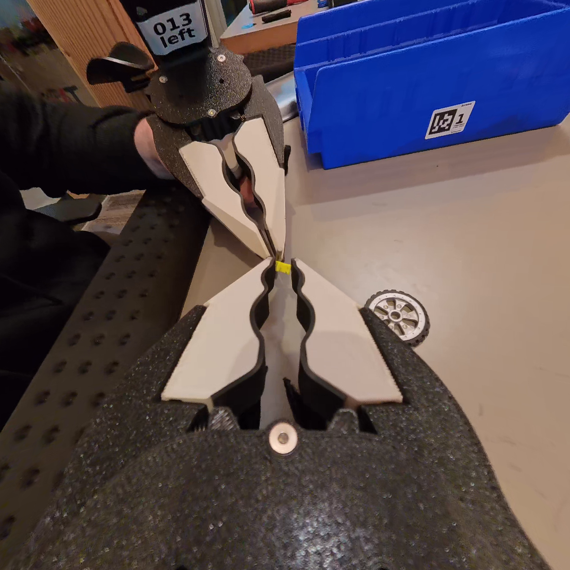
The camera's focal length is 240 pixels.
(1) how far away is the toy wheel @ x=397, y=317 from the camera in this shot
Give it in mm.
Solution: 181 mm
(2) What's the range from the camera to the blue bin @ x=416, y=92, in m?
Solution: 0.230 m
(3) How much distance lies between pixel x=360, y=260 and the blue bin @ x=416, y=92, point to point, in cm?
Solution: 17.4 cm
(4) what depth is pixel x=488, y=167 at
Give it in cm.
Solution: 25.3 cm
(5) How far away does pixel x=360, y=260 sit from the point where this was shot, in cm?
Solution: 21.6 cm
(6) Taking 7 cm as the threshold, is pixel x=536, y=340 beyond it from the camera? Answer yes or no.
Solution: Yes
